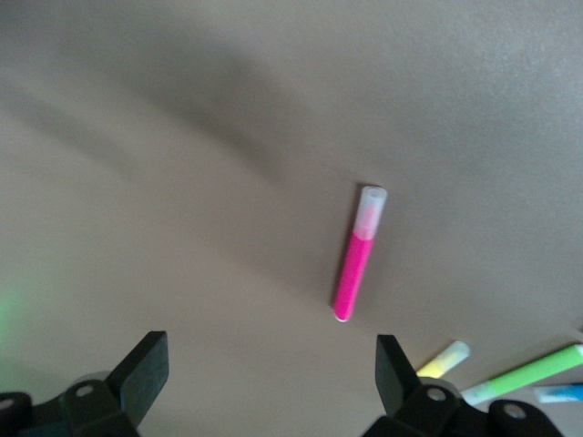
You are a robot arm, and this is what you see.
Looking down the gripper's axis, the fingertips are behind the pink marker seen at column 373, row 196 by 3 in.
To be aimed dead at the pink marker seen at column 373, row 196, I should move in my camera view up.
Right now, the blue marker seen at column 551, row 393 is 14 in from the gripper tips.
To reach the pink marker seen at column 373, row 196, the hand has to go right.
